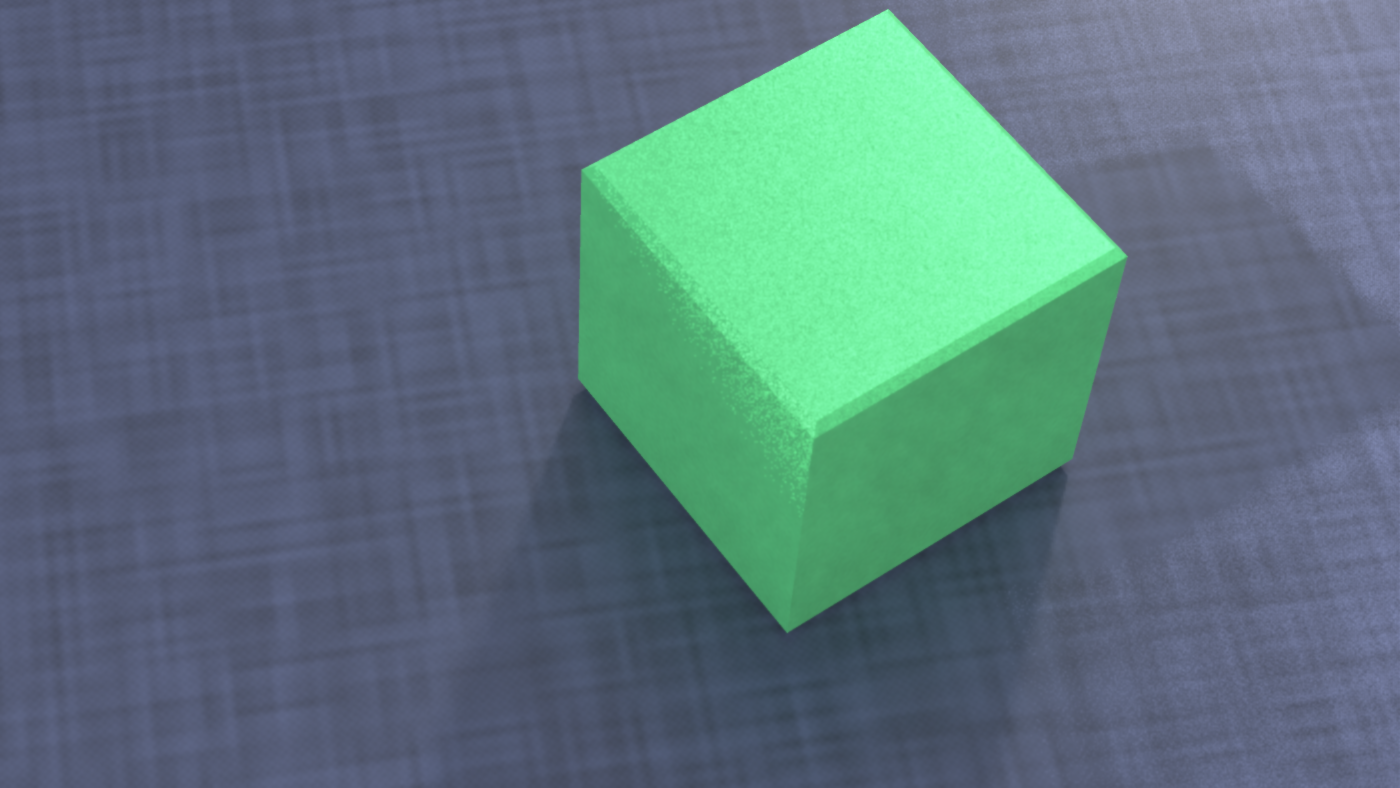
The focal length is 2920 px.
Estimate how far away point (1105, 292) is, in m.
0.345
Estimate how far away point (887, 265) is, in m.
0.338
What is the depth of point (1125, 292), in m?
0.395
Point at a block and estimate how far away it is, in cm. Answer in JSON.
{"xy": [840, 313], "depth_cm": 33.4}
